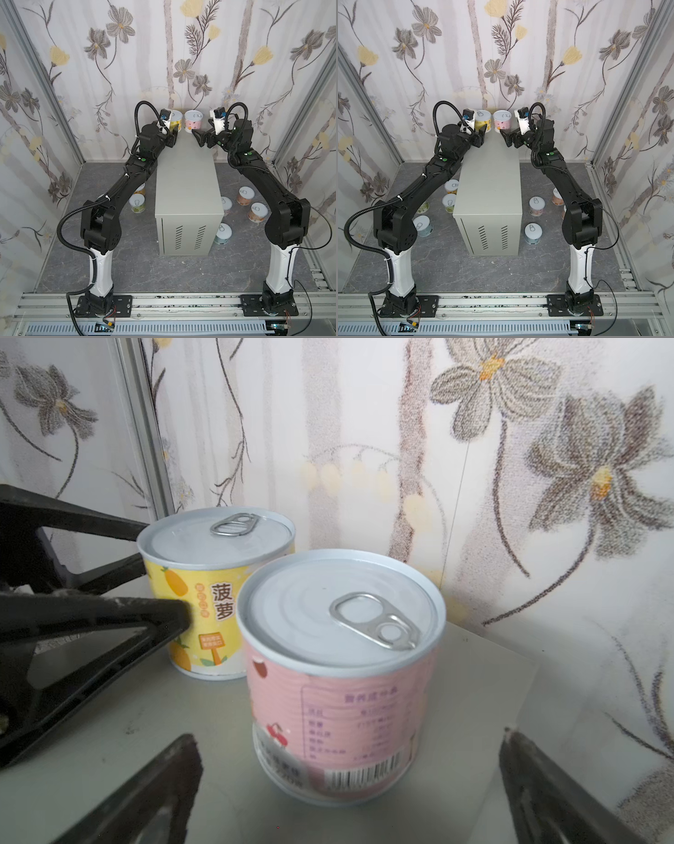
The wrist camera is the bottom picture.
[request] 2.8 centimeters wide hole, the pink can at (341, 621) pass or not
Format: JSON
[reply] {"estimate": false}
